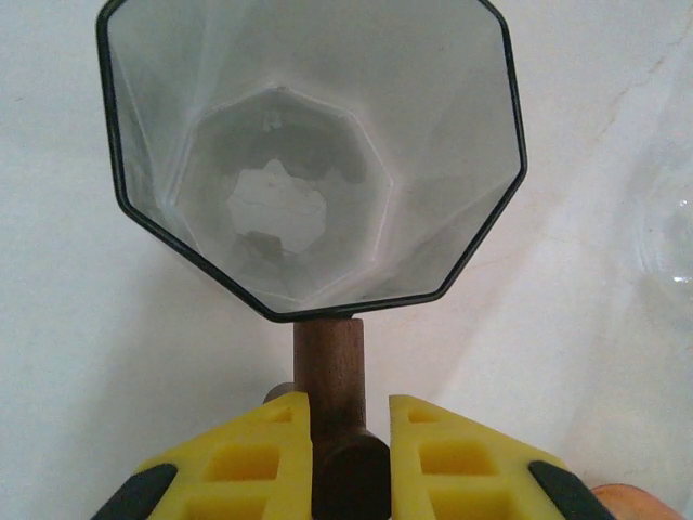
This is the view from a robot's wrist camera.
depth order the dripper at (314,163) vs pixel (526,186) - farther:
pixel (526,186)
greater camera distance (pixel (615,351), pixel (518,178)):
pixel (615,351)
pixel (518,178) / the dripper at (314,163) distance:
102 mm
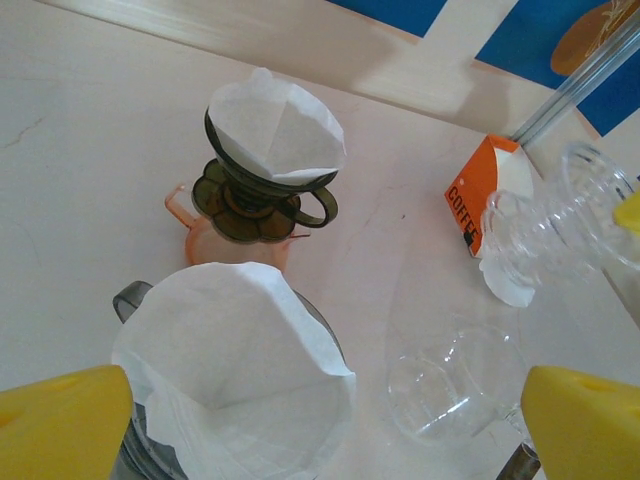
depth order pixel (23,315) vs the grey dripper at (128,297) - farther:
pixel (23,315)
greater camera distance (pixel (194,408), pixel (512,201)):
pixel (512,201)
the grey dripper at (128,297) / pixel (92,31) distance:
510 mm
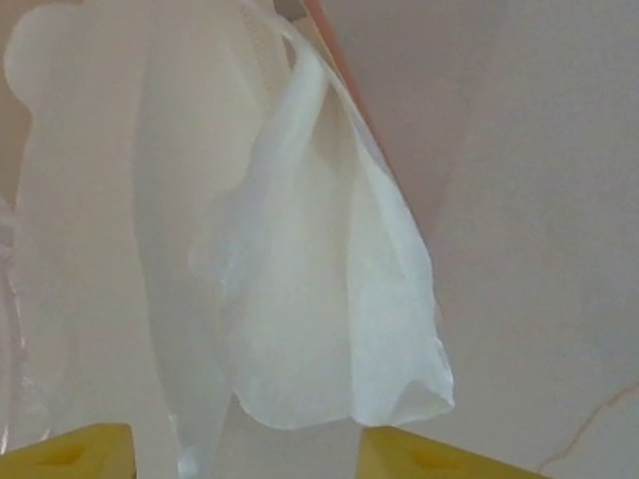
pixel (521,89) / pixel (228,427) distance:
144 mm
